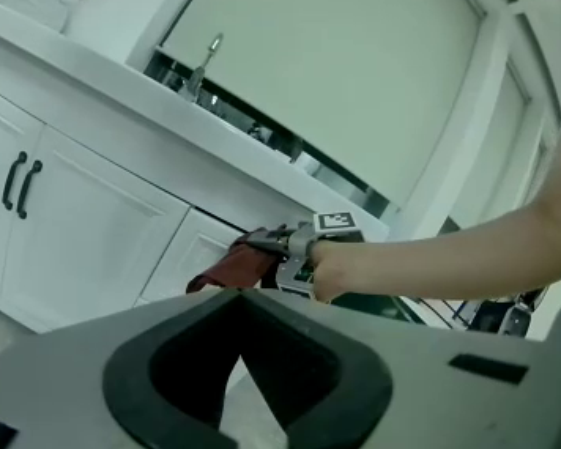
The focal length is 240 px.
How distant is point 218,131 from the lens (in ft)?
1.02

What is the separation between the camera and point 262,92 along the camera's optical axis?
90.0 cm

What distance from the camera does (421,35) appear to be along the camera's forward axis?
1028mm

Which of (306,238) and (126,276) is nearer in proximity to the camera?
(306,238)

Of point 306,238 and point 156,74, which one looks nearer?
point 306,238

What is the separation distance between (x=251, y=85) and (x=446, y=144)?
119.8 centimetres

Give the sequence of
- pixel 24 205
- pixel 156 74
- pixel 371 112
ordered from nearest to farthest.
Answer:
1. pixel 24 205
2. pixel 156 74
3. pixel 371 112

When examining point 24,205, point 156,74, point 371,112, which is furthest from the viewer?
point 371,112

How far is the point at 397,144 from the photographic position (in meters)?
1.21

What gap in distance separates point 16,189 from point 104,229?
188 mm

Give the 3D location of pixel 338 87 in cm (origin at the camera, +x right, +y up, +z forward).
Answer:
(28.9, 61.8, 99.2)

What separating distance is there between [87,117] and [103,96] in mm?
43

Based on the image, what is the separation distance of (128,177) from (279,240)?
0.895ft

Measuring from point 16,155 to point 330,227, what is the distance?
21.59 inches

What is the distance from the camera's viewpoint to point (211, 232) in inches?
16.47

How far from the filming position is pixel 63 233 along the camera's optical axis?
329mm

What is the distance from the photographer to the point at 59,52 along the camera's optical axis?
0.19 m

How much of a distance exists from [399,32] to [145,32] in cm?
124.9

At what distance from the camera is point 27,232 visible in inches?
11.87

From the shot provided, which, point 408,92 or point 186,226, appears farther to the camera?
point 408,92

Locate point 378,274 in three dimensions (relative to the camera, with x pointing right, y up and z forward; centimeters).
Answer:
(12.8, -6.7, 31.3)

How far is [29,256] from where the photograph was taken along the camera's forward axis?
0.32 m

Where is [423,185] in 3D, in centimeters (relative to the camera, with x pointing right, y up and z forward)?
(84.6, 20.2, 134.1)
